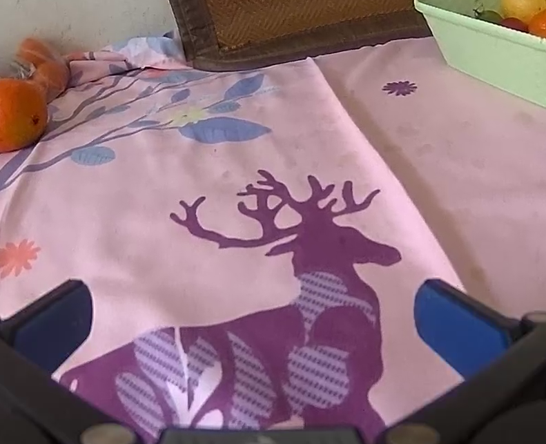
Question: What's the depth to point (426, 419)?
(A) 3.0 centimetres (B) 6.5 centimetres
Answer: B

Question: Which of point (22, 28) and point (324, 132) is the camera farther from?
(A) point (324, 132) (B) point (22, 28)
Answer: B

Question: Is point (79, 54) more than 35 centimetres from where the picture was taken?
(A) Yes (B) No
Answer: A

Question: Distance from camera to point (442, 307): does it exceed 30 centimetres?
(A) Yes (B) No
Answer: B

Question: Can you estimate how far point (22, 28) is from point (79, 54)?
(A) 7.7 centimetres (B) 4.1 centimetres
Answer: A

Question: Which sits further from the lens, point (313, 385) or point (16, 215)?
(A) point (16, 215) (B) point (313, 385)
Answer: A

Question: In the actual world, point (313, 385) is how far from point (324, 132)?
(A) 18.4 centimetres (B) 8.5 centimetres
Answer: A

